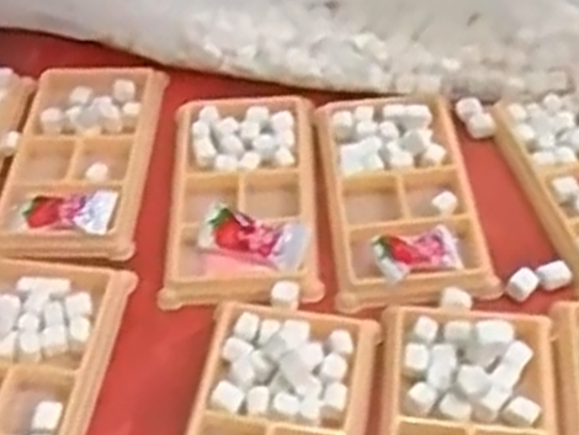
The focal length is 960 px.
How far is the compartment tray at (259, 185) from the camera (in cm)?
52.4
